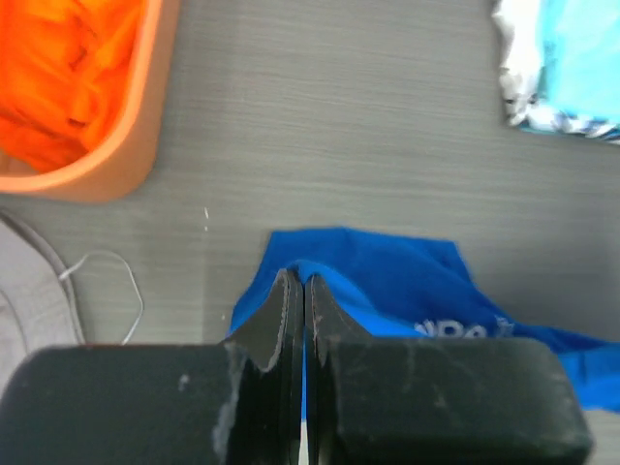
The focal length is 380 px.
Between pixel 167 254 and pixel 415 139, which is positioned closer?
pixel 167 254

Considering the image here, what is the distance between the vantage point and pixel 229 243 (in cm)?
43.3

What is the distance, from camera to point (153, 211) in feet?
1.38

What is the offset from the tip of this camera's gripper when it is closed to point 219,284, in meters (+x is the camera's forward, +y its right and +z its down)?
(0.278, -0.099, 0.038)

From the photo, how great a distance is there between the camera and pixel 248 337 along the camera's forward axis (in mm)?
82

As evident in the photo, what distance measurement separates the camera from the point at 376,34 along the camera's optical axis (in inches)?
19.45

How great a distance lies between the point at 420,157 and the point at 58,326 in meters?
0.45

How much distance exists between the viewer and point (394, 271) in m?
0.45

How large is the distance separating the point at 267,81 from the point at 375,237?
230mm

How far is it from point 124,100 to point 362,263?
0.967 feet

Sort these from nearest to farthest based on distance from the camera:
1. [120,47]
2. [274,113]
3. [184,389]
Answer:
[184,389] < [120,47] < [274,113]

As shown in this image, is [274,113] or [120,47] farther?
[274,113]

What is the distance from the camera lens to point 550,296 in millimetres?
507

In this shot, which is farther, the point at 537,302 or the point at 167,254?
the point at 537,302

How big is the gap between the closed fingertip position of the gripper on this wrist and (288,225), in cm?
30.1

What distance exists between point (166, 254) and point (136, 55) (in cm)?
20.7

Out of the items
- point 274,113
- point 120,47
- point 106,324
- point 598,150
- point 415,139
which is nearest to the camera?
point 120,47

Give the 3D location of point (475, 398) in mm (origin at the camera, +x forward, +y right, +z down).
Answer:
(31, 14, 14)

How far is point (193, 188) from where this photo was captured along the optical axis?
432mm

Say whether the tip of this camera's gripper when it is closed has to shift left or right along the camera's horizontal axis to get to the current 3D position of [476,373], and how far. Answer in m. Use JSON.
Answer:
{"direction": "right", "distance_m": 0.018}

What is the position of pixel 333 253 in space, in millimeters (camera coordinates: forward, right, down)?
(447, 27, 22)

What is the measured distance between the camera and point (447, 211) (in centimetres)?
49.0

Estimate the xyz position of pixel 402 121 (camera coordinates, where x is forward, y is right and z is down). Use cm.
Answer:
(48.9, 11.8, -14.6)

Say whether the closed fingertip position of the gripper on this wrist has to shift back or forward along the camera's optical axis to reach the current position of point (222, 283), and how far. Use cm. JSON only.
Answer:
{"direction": "forward", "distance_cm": 27.9}

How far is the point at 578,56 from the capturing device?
49.0cm

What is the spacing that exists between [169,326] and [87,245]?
12.3cm

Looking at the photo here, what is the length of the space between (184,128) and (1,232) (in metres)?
0.21
